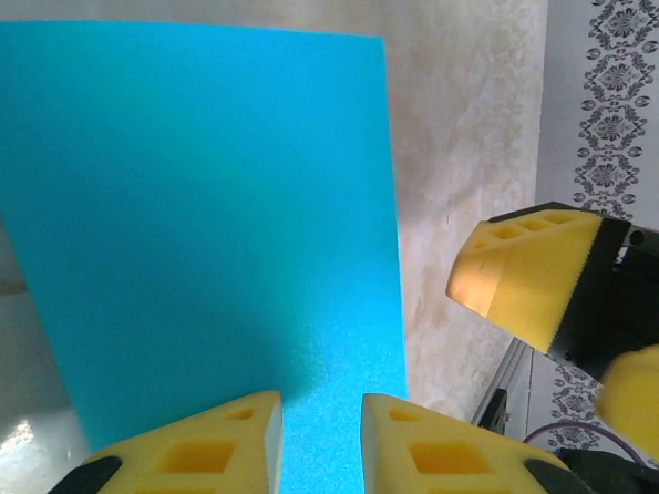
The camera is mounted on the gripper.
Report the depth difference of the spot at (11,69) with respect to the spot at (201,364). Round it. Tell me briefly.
Around -2 cm, I think.
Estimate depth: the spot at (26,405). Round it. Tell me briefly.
Estimated at 9 cm.
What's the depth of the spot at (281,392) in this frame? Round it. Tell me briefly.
Close to 10 cm.
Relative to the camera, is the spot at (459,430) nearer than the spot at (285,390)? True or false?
True.
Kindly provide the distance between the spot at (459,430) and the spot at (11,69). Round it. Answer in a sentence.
My estimate is 9 cm.
